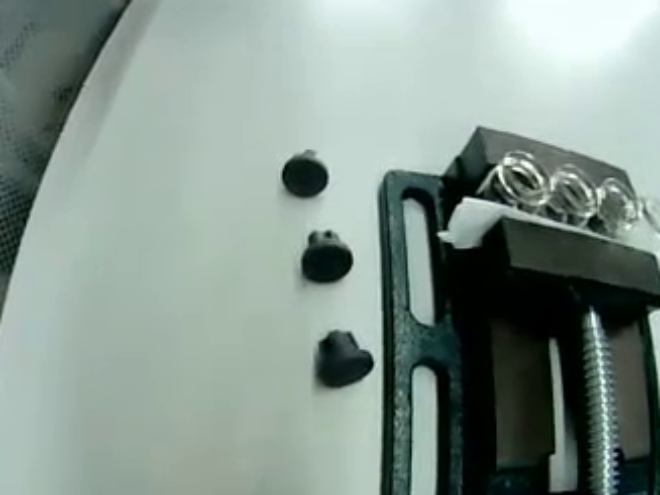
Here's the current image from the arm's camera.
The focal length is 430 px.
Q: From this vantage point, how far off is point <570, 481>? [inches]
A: about 4.5 in
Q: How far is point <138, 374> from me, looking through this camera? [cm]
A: about 13.7 cm
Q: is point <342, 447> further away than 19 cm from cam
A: no
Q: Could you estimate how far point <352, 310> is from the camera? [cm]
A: about 15.9 cm
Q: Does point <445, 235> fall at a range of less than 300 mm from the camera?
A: yes
